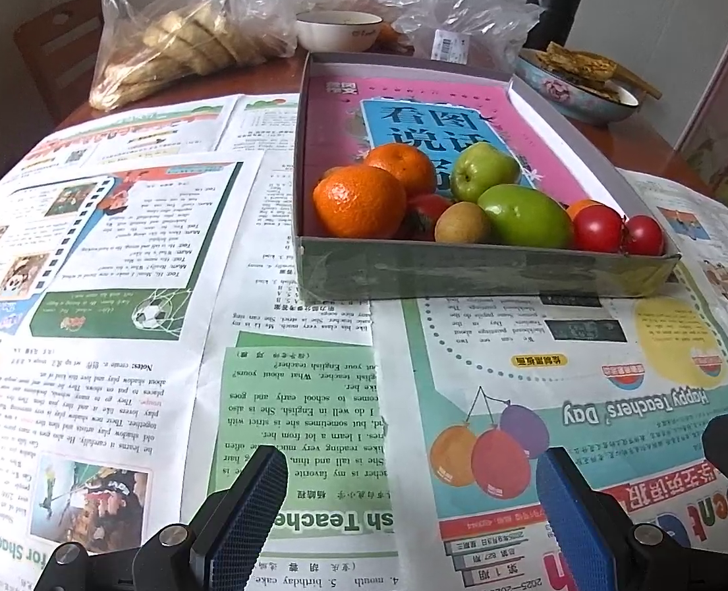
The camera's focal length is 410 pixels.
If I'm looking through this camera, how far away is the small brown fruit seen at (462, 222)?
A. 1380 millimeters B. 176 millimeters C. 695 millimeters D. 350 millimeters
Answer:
B
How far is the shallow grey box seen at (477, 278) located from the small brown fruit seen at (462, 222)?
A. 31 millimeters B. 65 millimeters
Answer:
A
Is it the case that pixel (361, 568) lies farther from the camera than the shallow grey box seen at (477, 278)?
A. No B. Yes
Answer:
A
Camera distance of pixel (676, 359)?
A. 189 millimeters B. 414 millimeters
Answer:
A
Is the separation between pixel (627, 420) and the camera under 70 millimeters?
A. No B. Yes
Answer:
A
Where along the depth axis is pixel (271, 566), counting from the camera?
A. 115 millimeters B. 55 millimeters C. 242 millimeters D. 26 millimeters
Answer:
A
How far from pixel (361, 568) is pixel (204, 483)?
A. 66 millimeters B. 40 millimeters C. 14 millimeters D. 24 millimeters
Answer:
A
